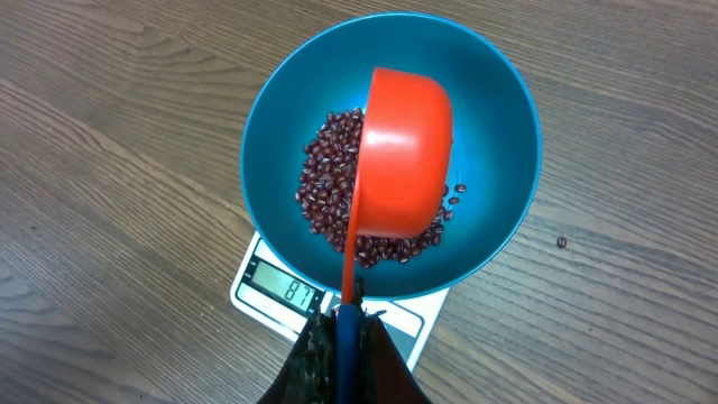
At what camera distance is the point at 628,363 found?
0.800 feet

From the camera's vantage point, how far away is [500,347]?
0.854 ft

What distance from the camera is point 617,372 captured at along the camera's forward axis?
244 millimetres

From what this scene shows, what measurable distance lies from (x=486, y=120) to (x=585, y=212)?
0.366 ft

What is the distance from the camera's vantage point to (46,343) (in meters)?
0.33

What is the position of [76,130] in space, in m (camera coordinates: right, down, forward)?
(-0.292, -0.073, 0.378)

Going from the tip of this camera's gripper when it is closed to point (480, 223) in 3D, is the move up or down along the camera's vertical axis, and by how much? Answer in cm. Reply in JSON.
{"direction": "up", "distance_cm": 2.0}

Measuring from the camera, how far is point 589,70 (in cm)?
29.1

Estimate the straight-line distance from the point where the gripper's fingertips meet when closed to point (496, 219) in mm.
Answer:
144

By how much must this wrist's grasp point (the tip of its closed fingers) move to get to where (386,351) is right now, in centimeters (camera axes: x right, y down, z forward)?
(0.6, -0.5, -2.4)

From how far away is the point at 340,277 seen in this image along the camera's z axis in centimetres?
21.2

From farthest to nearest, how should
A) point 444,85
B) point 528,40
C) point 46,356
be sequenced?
point 46,356 > point 528,40 > point 444,85

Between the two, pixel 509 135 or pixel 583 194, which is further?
pixel 583 194

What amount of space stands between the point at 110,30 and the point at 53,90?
90mm

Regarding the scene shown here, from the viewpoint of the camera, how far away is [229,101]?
349 millimetres

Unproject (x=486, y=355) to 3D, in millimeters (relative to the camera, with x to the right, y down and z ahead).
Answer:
(94, 111, 261)

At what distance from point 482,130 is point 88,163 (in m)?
0.38

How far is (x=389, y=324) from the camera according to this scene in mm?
258

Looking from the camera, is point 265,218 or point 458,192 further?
point 458,192

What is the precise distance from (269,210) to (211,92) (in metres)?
0.19

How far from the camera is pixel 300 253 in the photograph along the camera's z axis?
0.714 ft

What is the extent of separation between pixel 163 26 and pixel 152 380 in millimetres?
349

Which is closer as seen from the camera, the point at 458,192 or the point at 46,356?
the point at 458,192

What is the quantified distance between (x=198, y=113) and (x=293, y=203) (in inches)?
6.76

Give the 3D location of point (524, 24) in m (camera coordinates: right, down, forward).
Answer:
(0.144, -0.151, 0.310)

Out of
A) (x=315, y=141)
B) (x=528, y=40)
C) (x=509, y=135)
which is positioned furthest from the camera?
(x=528, y=40)

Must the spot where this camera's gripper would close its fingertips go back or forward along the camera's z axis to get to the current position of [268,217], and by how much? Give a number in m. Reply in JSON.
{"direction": "forward", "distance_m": 0.126}
